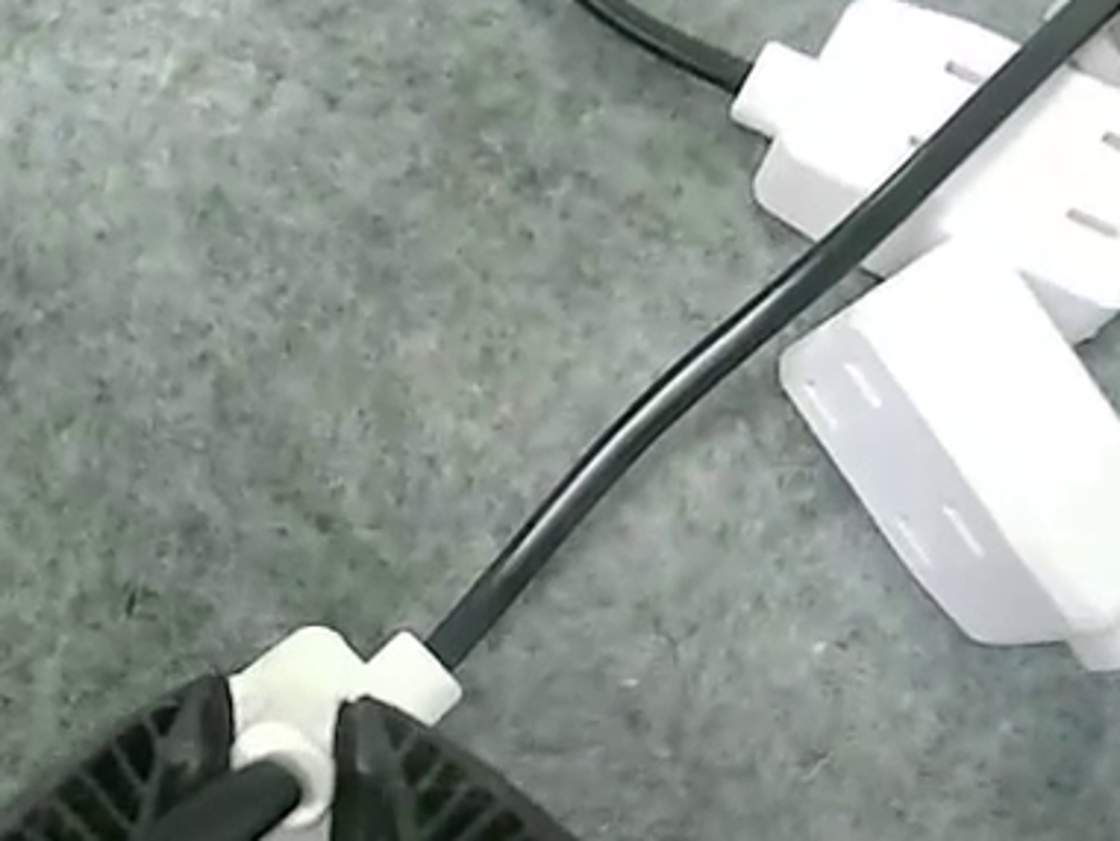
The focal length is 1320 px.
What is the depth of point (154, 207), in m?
0.191
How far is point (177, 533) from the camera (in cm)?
18.5
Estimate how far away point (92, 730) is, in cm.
18.1
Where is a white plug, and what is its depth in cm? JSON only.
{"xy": [945, 392], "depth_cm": 15.9}
